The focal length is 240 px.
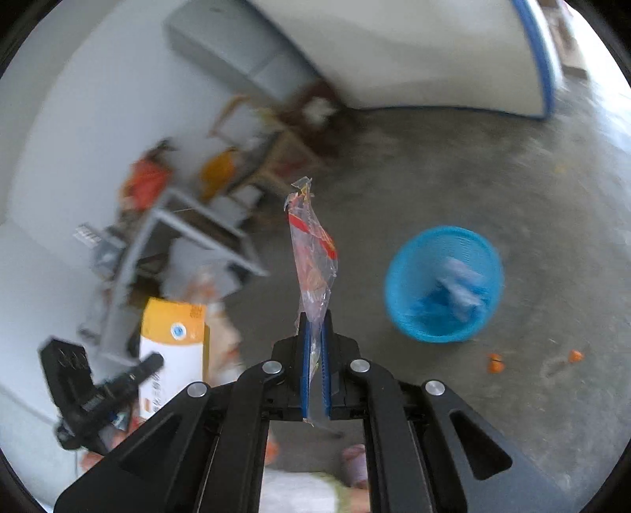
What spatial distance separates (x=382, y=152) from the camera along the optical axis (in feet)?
3.77

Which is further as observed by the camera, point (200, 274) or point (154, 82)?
point (154, 82)

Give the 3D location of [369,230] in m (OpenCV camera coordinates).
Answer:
(0.231, -0.122, 0.963)

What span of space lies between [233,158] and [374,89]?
4.335 ft

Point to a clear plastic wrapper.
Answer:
(314, 253)

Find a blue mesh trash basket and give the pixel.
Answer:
(410, 253)

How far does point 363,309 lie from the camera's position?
2.650 feet

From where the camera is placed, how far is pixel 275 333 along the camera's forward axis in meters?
1.08

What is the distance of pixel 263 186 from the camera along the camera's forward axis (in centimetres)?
163.1

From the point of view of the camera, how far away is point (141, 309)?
5.770 feet

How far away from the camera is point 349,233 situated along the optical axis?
3.423 feet

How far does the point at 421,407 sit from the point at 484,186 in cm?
87.5

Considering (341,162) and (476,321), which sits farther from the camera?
(341,162)

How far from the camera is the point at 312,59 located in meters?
1.27

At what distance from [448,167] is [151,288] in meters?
2.43

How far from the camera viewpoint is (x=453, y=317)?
485 millimetres

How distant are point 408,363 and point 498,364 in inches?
10.35

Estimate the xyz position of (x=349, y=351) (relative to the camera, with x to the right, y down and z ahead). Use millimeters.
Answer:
(15, 38, 96)

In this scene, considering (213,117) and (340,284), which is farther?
(213,117)
